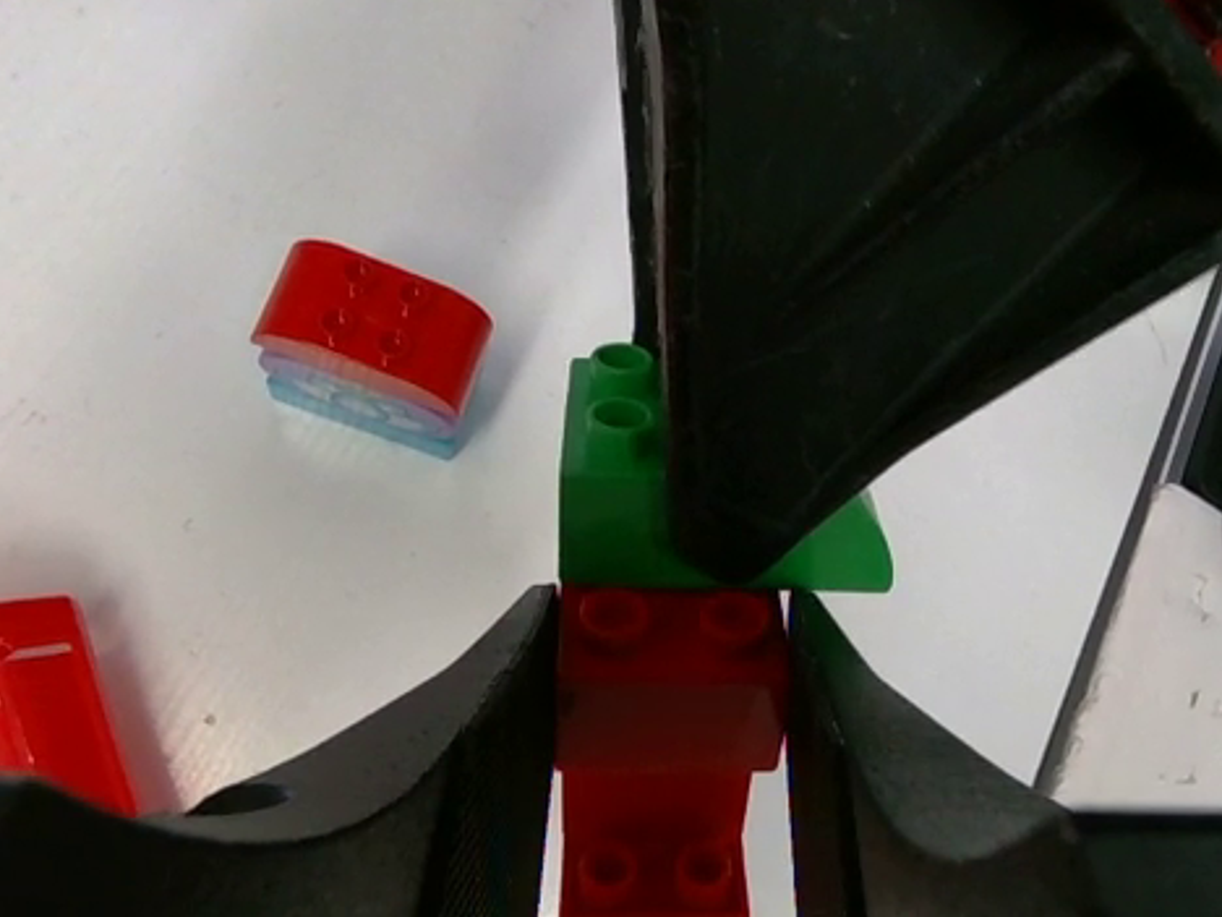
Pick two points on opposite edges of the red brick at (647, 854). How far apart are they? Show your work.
Real size ~ 2.9 cm
Opposite edges: (563, 853), (743, 857)
Size in pixels = sqrt((743 - 563)**2 + (857 - 853)**2) = 180 px
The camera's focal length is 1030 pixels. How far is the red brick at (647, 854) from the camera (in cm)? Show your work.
Distance = focal length * real size / size in pixels = 1030 * 2.9 / 180 = 16.6 cm
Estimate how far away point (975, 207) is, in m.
0.104
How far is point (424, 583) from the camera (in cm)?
35.2
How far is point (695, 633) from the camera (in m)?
0.133
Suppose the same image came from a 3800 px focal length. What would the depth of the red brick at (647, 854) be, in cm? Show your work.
Distance = focal length * real size / size in pixels = 3800 * 2.9 / 180 = 61.2 cm
